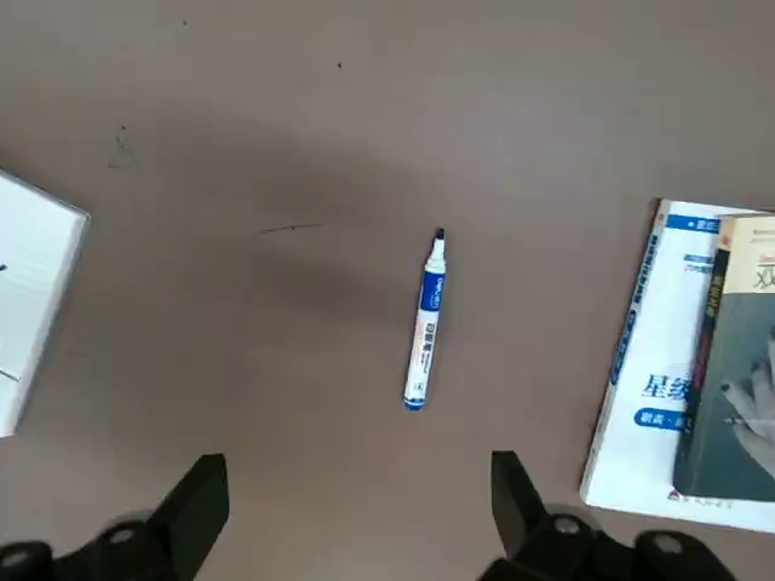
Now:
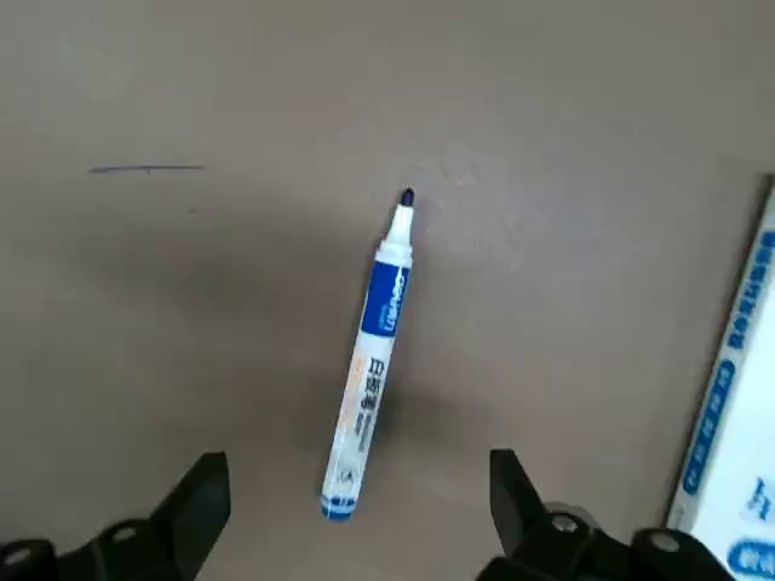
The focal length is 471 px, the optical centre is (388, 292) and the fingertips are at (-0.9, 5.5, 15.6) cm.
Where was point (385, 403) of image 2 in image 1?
[436, 345]
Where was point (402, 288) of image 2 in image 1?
[442, 284]
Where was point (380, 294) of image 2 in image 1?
[429, 289]
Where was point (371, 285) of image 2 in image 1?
[423, 283]
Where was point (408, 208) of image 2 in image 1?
[441, 240]
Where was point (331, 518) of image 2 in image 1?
[409, 409]
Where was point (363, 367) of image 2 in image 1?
[423, 328]
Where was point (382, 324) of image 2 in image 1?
[431, 305]
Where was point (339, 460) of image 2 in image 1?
[413, 378]
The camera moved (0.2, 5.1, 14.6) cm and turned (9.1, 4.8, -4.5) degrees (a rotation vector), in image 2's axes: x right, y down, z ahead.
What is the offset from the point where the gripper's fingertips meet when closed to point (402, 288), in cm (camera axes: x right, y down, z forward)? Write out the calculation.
Match in image 1: (442, 284)
Lens distortion: small
Corrected for the turn = (442, 284) rotated by (-9.1, -4.8, 4.5) degrees = (400, 362)
Shift in y = 362 − 288 = 74 px
Pixels from centre = 362 − 292 = 70 px
Depth = (focal length × move down − pixels from centre × move ahead) / shift = (471 × 5.1 − 70 × 14.6) / 74 = (2402.1 − 1022) / 74 = 1380.1 / 74 = 18.6 cm
Right of the camera = (x − centre x) × depth / focal length = (402 − 388) × 18.6 / 471 = 0.6 cm
Down from the camera = (y − centre y) × depth / focal length = (288 − 292) × 18.6 / 471 = -0.2 cm
Offset = (right, down, depth) − fingertips = (0.6, -0.2, 18.6) − (-0.9, 5.5, 15.6) = (1.5, -5.7, 3.0) cm
Between the fingers? no
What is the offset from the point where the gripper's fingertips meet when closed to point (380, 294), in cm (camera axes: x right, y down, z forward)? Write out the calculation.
Match in image 1: (429, 289)
Lens distortion: small
Corrected for the turn = (429, 289) rotated by (-9.1, -4.8, 4.5) degrees = (387, 366)
Shift in y = 366 − 294 = 72 px
Pixels from centre = 366 − 292 = 74 px
Depth = (focal length × move down − pixels from centre × move ahead) / shift = (471 × 5.1 − 74 × 14.6) / 72 = (2402.1 − 1080.4) / 72 = 1321.7 / 72 = 18.4 cm
Right of the camera = (x − centre x) × depth / focal length = (380 − 388) × 18.4 / 471 = -0.3 cm
Down from the camera = (y − centre y) × depth / focal length = (294 − 292) × 18.4 / 471 = 0.1 cm
Offset = (right, down, depth) − fingertips = (-0.3, 0.1, 18.4) − (-0.9, 5.5, 15.6) = (0.6, -5.4, 2.8) cm
Between the fingers? no
